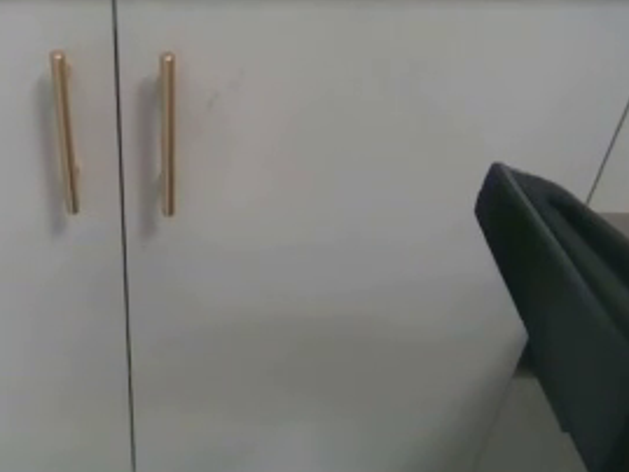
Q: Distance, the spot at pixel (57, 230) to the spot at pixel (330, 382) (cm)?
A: 35.9 cm
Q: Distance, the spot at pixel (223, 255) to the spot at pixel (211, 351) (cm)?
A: 13.9 cm
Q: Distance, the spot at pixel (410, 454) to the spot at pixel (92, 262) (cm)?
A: 48.6 cm
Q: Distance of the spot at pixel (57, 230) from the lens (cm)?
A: 67.1 cm
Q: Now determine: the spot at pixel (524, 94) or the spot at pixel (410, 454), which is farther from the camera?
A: the spot at pixel (410, 454)
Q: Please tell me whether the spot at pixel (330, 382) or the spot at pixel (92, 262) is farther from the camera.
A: the spot at pixel (330, 382)
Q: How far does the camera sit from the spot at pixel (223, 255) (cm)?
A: 71.9 cm
